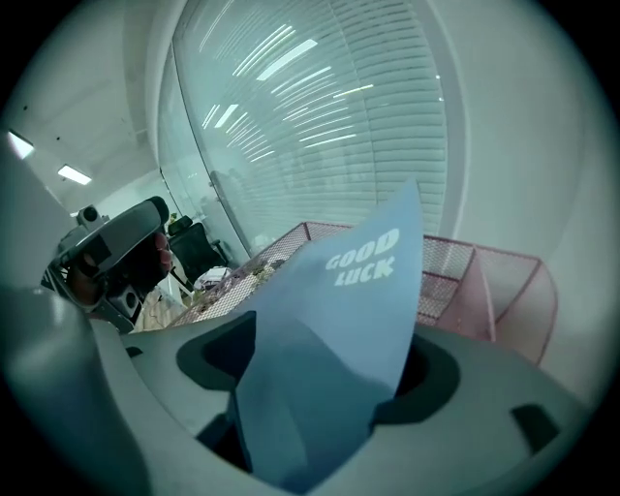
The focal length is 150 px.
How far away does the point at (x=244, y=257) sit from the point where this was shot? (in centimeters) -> approx. 118.9 centimeters
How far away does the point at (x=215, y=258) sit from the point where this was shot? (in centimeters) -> approx. 166.7 centimeters
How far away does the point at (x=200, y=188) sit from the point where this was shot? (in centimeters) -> approx. 97.5 centimeters
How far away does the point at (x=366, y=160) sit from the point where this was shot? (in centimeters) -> approx. 29.9 centimeters
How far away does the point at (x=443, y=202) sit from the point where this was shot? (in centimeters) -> approx. 23.8 centimeters
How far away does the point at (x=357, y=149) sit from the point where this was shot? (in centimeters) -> approx. 29.6 centimeters
